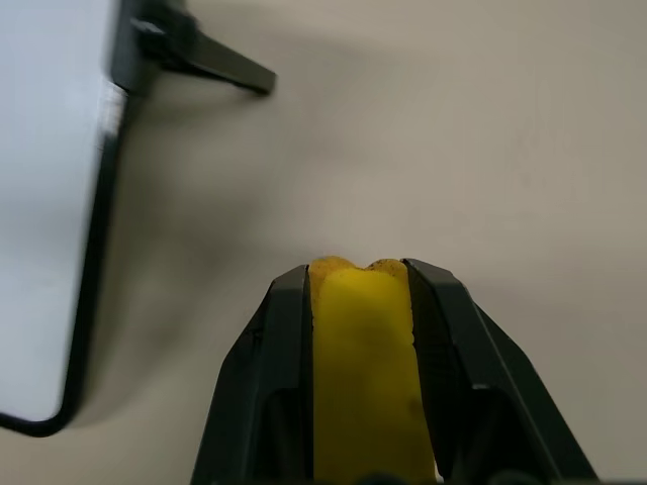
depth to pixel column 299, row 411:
2.4 inches.
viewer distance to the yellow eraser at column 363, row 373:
3.4 inches.
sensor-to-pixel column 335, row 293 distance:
3.6 inches.
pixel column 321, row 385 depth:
3.2 inches.
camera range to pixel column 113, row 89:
3.7 inches.
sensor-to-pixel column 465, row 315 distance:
2.8 inches.
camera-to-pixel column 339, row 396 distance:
3.2 inches.
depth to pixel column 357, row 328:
3.5 inches.
